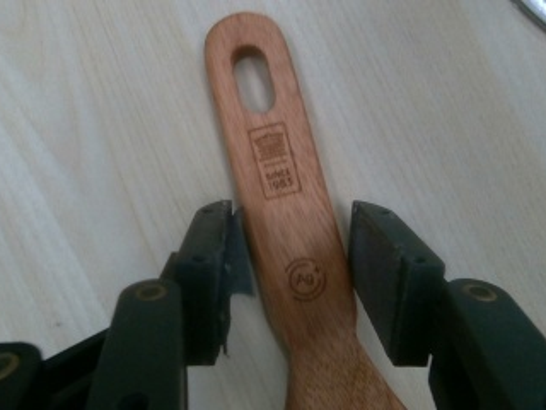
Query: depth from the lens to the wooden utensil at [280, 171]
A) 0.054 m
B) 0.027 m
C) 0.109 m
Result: C
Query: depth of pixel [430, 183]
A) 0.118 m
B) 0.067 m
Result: A
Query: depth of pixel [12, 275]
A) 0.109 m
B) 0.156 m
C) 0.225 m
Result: A
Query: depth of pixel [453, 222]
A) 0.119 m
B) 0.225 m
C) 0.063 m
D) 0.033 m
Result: A
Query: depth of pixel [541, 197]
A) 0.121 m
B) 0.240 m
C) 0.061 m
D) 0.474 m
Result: A
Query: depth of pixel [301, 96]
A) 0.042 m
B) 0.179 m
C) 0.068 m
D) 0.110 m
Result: D
